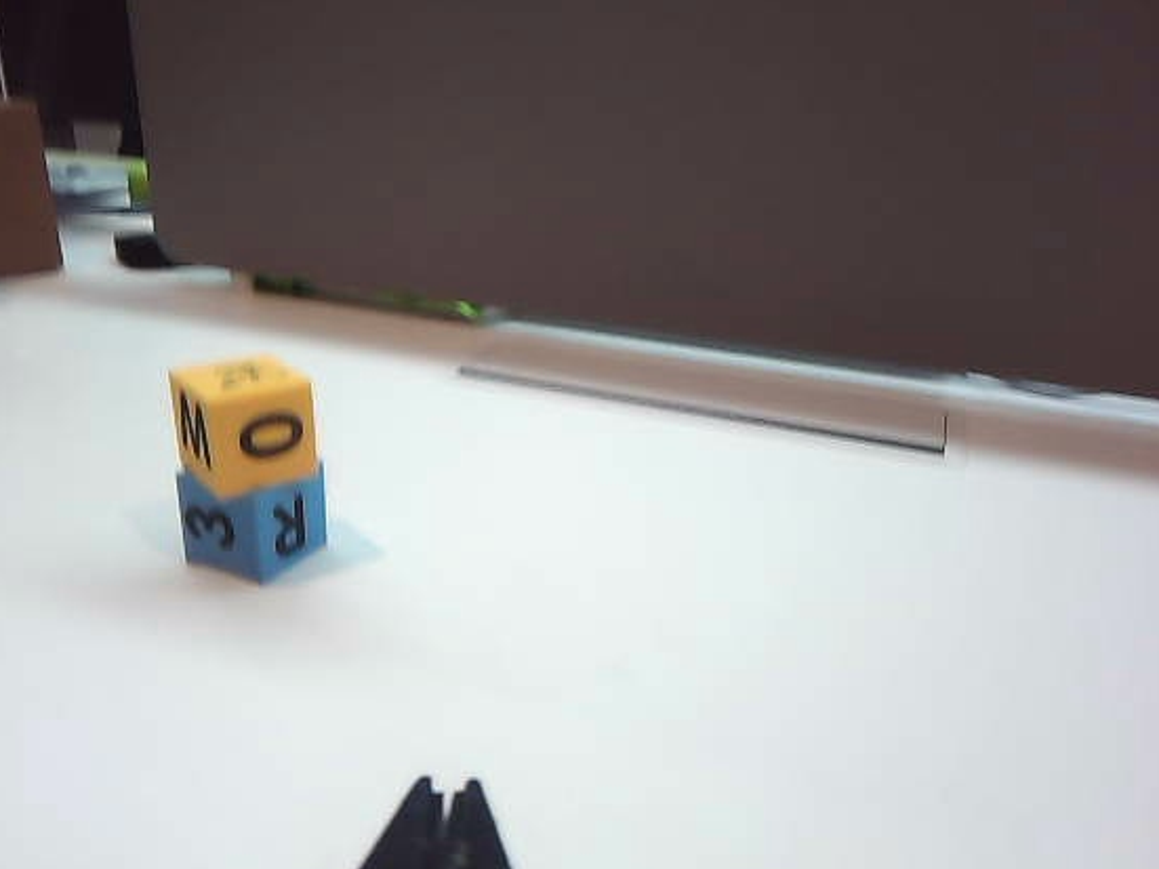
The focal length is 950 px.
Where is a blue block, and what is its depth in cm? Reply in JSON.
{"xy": [255, 535], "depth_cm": 45.7}
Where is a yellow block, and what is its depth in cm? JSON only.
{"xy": [240, 409], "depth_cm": 43.5}
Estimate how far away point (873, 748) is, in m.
0.374
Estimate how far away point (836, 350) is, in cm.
76.4
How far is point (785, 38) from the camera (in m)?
0.692
